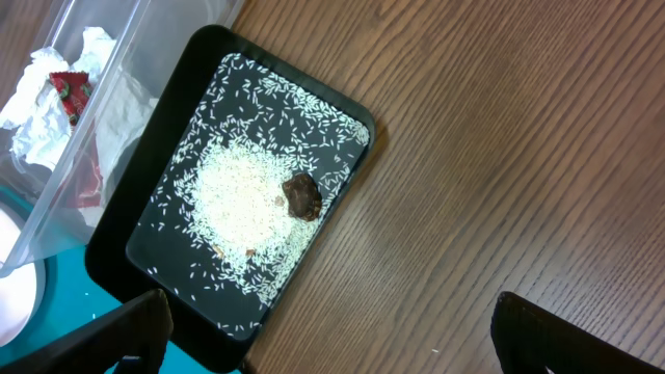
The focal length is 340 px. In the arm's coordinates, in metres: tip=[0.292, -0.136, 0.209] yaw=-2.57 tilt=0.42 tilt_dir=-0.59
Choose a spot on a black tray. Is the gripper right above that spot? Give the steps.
Black tray: pixel (128, 230)
Where the gripper would land: (371, 212)
Offset right in the picture ≈ -0.253 m
Offset up in the picture ≈ -0.026 m
Picture right, in the arm's axes = (cos(yaw), sin(yaw)) = (cos(-2.57), sin(-2.57)) = (-0.841, -0.541)
Picture up, in the arm's axes = (-sin(yaw), cos(yaw)) = (0.541, -0.841)
Move = offset right × picture right + offset up × picture up = -0.253 × (-0.841, -0.541) + (-0.026) × (0.541, -0.841) = (0.199, 0.159) m
Goal = tip + move = (0.292, -0.136) + (0.199, 0.159) = (0.491, 0.023) m
Distance to move = √(0.199² + 0.159²) = 0.255 m
Lined up (within 0.02 m)? 0.255 ≥ 0.02, so no
